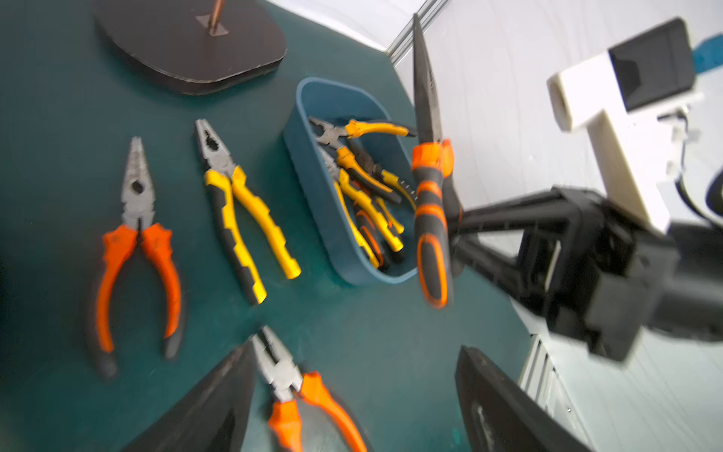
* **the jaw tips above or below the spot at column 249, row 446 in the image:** Above
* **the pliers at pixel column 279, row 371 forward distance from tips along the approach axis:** 70 millimeters
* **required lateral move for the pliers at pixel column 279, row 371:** Left
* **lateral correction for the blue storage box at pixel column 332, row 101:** Left
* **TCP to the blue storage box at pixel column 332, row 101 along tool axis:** 312 millimeters
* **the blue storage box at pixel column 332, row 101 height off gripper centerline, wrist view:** Up: 65 millimeters
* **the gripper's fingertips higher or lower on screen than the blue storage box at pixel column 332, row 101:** Lower
